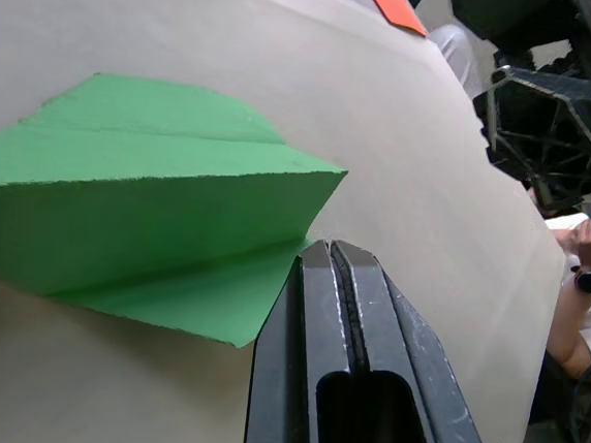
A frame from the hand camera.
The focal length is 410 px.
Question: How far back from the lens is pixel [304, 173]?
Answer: 149mm

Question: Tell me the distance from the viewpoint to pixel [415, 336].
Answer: 66mm

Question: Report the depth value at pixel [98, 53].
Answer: 171mm

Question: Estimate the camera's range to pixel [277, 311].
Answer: 69mm

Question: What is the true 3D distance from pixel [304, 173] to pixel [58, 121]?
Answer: 83mm

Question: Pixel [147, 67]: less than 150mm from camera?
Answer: no

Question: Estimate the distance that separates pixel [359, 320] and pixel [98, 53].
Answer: 164mm

